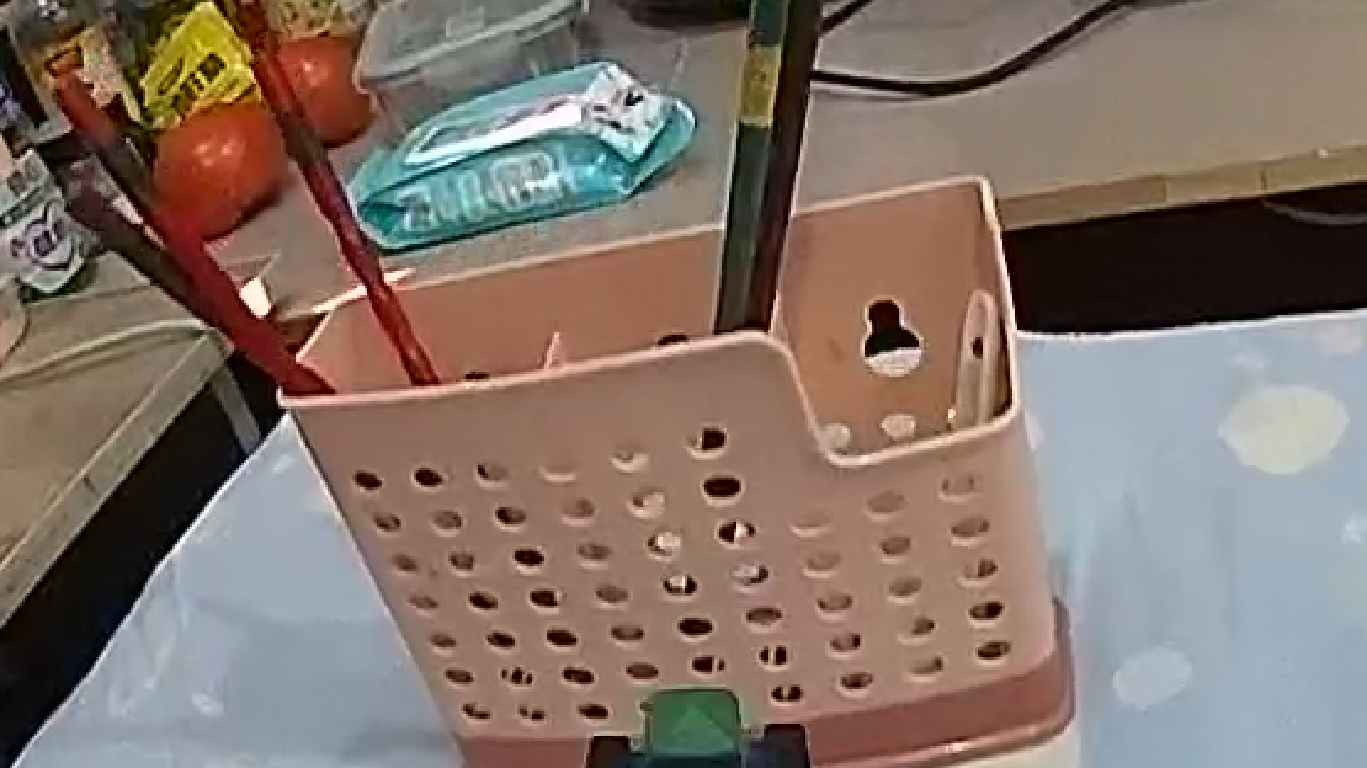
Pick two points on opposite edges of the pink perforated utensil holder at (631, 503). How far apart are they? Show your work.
Physical span ≈ 17.9 cm
Edge pixels: (376, 577), (1030, 457)
Span in the image = √((1030 - 376)² + (577 - 457)²) = 665 px
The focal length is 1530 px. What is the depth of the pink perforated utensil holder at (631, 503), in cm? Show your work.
Distance = focal length · physical span / span in the image = 1530 · 17.9 / 665 = 41.2 cm
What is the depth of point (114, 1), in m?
1.070
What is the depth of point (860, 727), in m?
0.415
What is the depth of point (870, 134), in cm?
74.5
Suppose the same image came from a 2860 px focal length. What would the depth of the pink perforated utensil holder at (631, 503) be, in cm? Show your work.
Distance = focal length · physical span / span in the image = 2860 · 17.9 / 665 = 77.0 cm
